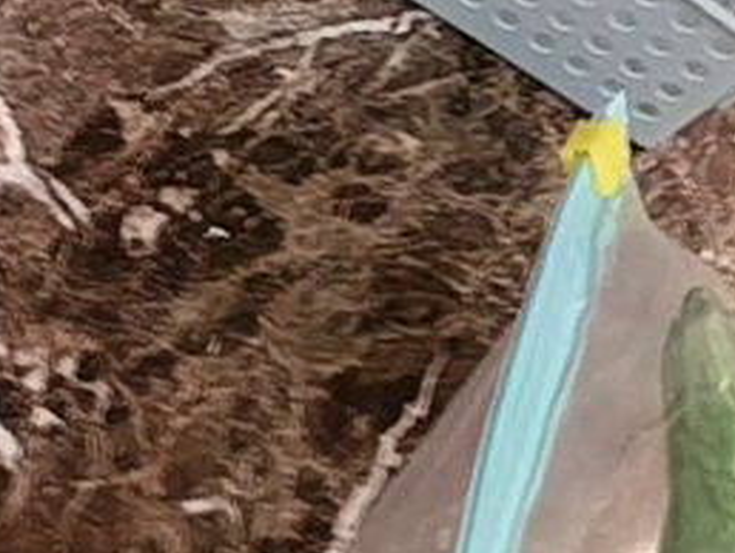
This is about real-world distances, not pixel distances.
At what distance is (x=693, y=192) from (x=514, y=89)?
0.265 feet

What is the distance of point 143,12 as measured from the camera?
308 mm

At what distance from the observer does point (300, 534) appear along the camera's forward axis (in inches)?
10.55

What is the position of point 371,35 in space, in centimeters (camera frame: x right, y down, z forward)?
(0.1, -8.4, 33.4)

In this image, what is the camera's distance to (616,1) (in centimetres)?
29.5

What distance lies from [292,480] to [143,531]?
45mm

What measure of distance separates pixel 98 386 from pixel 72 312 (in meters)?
0.022

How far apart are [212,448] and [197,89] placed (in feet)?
0.374

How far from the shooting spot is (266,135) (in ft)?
1.010

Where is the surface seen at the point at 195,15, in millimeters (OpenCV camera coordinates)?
(-58, -86, 315)

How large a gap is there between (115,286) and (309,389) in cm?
6.3

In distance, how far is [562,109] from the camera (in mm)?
351

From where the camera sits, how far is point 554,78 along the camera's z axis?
0.340 metres

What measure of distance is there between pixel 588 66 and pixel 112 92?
0.162m

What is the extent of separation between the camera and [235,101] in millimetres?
308

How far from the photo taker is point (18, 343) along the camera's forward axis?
26.0cm

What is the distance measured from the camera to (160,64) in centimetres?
30.4

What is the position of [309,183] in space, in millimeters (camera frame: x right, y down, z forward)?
(-18, -29, 306)
